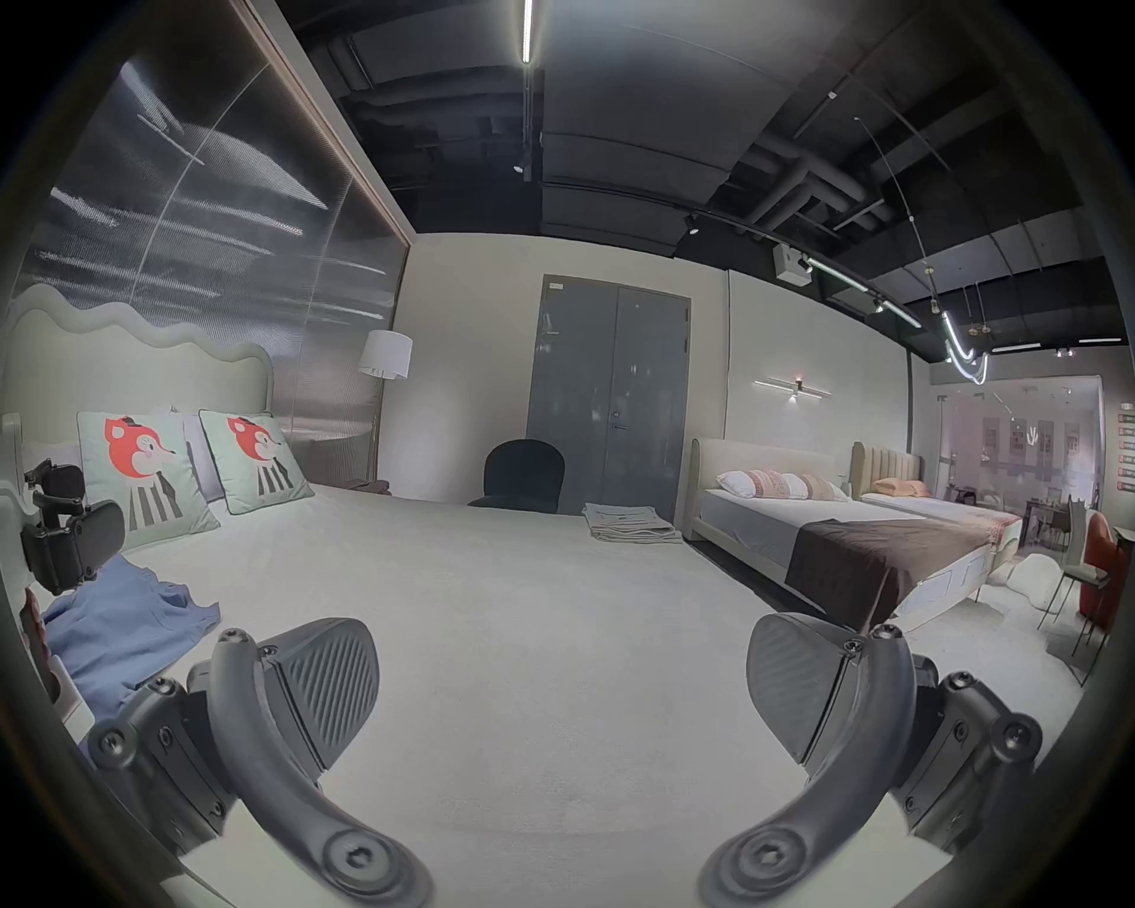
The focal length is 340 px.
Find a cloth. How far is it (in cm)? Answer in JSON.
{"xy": [612, 525], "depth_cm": 111.8}
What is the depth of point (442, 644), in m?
0.419
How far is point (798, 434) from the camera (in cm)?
306.6
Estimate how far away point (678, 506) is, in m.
3.045
